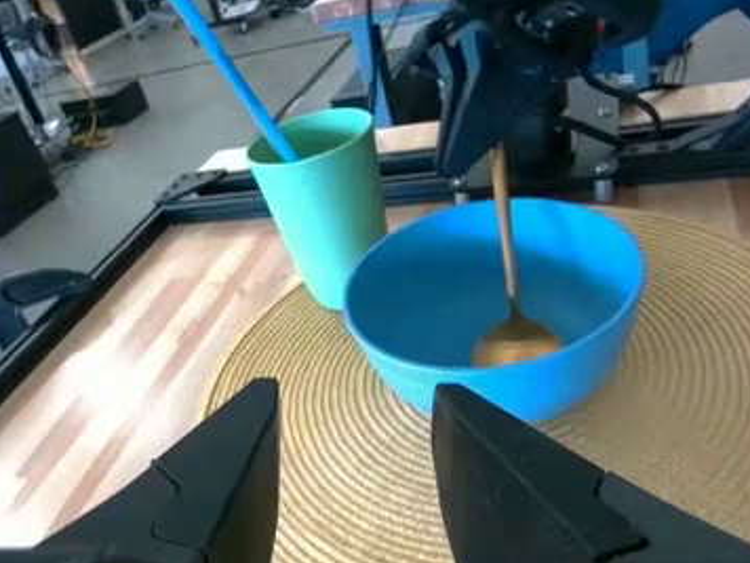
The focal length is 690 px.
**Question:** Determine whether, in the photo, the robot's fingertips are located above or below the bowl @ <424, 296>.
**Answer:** below

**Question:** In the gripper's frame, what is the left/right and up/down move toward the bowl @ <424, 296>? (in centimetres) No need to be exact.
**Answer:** 6 centimetres to the right, then 8 centimetres down

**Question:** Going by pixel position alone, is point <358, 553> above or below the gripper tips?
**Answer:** below

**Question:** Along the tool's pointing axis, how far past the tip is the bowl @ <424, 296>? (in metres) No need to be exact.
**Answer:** 0.29 metres

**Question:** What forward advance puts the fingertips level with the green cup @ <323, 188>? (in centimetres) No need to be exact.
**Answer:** 32 centimetres

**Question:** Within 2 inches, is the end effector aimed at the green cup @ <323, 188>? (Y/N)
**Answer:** Y

